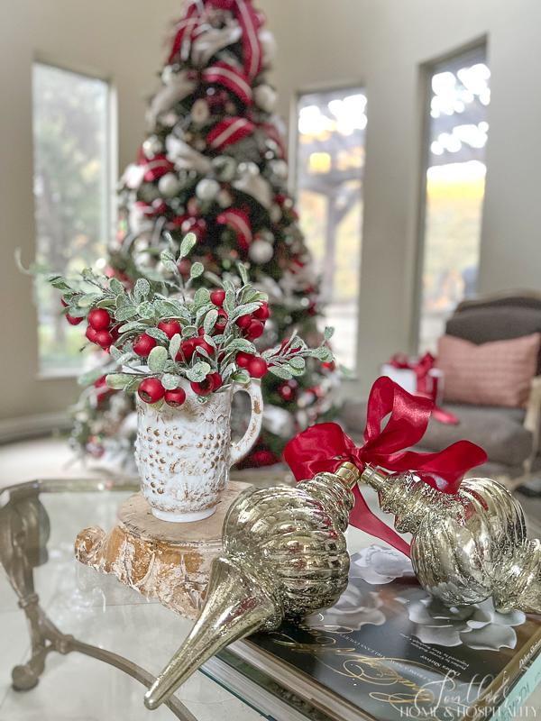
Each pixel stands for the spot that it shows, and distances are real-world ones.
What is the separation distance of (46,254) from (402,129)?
2345 mm

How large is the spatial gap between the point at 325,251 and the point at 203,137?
195cm

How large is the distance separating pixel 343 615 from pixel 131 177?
2155mm

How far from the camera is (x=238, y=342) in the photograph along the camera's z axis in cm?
67

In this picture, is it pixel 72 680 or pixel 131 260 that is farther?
pixel 131 260

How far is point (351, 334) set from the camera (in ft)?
13.4

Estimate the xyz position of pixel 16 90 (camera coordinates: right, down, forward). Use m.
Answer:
(-1.42, -1.51, 3.32)

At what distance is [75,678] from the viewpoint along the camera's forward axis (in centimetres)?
96

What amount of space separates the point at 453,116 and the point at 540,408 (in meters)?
2.06

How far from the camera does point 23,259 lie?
3438 mm

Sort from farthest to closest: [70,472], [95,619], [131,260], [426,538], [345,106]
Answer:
1. [345,106]
2. [70,472]
3. [131,260]
4. [95,619]
5. [426,538]

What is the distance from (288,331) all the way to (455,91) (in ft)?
7.13

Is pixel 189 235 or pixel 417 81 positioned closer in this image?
pixel 189 235

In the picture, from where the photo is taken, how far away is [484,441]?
2059 millimetres

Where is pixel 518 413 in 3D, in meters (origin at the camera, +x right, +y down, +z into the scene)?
(1.00, 0.21, 2.37)

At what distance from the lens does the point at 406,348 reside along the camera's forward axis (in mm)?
3770

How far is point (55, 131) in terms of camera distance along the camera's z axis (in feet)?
12.0

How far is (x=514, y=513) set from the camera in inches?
25.5

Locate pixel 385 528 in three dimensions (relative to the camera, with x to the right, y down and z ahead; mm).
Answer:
(153, 223, 786)

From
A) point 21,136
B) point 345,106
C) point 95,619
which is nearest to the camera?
point 95,619

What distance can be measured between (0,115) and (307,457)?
3.28 m

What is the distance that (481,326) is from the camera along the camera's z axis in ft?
9.08
